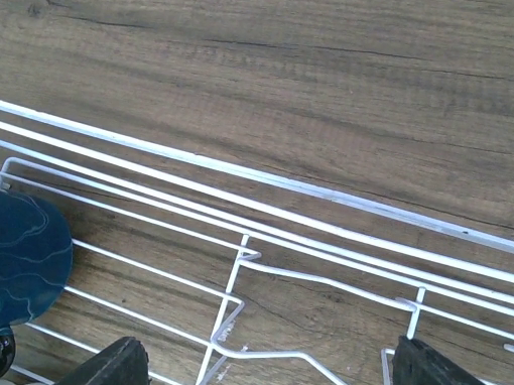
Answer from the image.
When the gripper slides sideways to push the dark blue mug located at <7, 240>, which side of the gripper leads, left or right, from the camera's view? left
To extend this photo's scene beyond the gripper, continuing away from the dark blue mug located at <7, 240>, should I add canvas on the left or right edge? right
